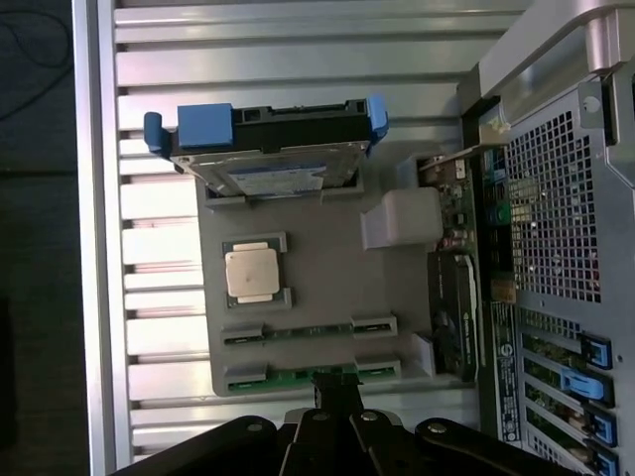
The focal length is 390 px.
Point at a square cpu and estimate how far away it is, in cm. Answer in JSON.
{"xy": [251, 271], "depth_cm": 32.5}
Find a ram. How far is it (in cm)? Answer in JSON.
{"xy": [283, 374], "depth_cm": 33.0}
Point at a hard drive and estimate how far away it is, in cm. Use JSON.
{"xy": [268, 149], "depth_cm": 19.4}
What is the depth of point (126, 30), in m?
0.350
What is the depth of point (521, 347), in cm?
32.6
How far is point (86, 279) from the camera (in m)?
0.342
